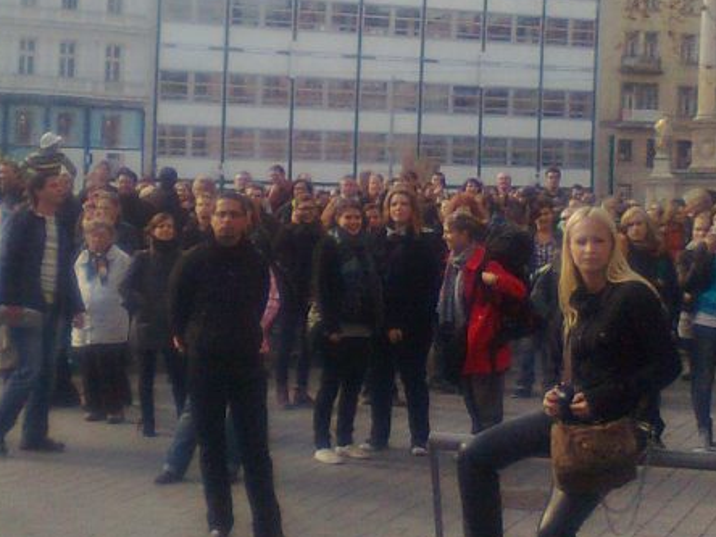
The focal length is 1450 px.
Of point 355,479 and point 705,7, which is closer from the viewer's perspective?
point 705,7

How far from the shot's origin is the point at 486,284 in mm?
10297

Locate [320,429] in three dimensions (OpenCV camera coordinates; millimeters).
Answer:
(-277, 1167, 10534)

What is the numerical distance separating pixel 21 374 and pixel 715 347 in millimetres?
5235

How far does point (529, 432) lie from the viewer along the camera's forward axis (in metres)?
5.74

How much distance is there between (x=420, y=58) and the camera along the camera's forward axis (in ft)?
214

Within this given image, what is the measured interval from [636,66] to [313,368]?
59.7 meters

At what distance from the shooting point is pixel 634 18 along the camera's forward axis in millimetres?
5441

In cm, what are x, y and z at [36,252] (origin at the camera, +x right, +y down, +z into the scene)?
(-234, -12, 1040)

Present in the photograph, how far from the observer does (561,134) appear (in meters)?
68.2

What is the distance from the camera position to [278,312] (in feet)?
42.4

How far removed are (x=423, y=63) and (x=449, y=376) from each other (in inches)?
2174

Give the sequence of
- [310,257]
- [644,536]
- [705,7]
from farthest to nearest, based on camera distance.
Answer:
[310,257] → [644,536] → [705,7]

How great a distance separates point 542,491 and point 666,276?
3.51 metres

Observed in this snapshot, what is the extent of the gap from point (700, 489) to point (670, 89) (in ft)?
220

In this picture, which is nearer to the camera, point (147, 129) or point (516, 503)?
point (516, 503)

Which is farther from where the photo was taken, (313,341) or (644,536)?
(313,341)

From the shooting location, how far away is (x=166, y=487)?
9.18 meters

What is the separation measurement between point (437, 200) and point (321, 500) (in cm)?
756

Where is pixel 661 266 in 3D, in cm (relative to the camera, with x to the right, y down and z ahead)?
(249, -2, 1211)

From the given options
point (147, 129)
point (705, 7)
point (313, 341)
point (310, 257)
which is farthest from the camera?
point (147, 129)

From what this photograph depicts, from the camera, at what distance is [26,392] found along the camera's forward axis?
33.1 feet

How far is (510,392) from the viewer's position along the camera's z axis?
14.5 meters
